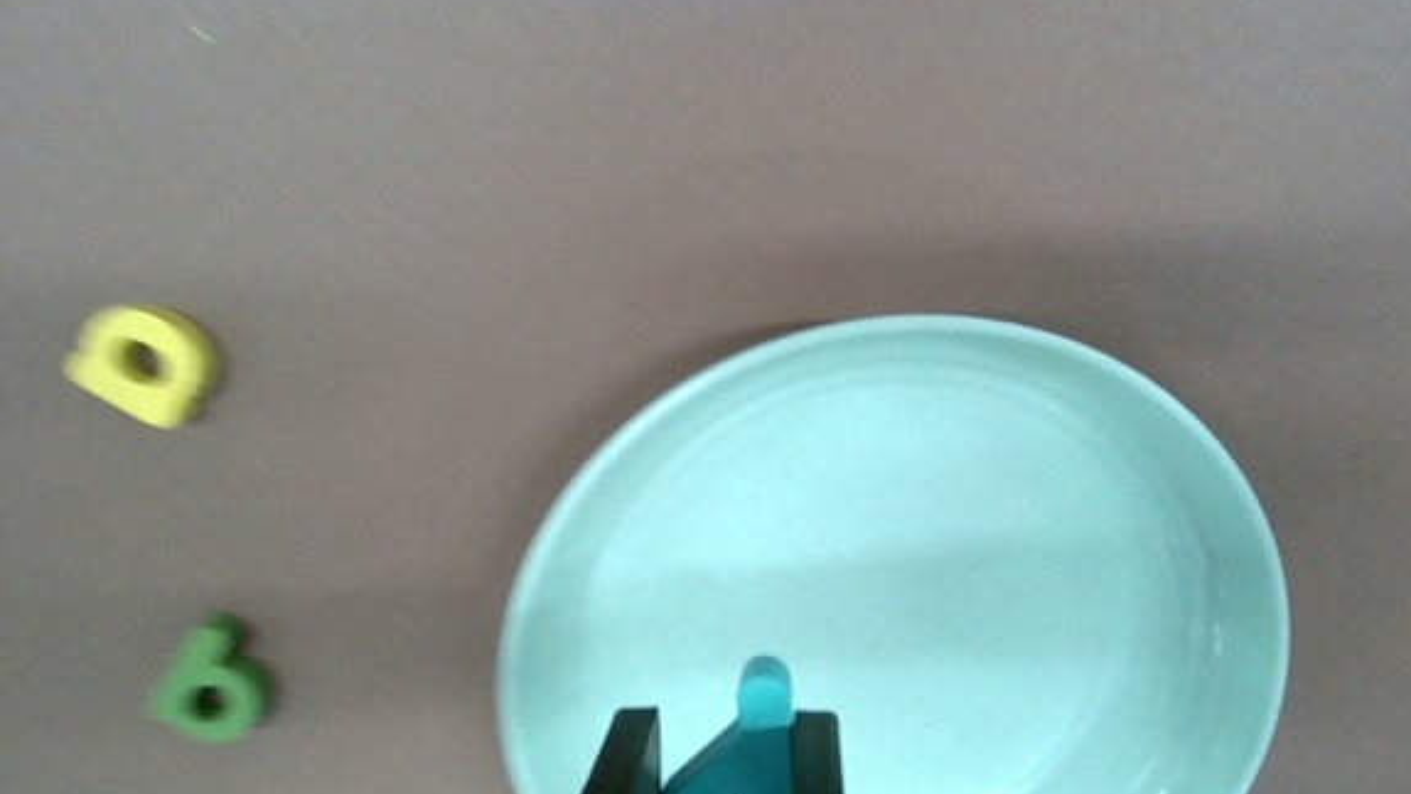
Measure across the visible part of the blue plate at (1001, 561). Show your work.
Real span ~ 18.6 cm
Edges: (545, 522), (1286, 651)
Span in the image = sqrt((1286 - 545)**2 + (651 - 522)**2) = 752 px
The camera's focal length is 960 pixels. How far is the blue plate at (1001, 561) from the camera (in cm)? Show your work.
Distance from the camera = focal length * real span / span in the image = 960 * 18.6 / 752 = 23.7 cm
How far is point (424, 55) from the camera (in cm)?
21.0
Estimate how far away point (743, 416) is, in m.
0.229
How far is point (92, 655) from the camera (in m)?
0.248
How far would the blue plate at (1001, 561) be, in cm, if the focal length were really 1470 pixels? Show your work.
Distance from the camera = focal length * real span / span in the image = 1470 * 18.6 / 752 = 36.4 cm
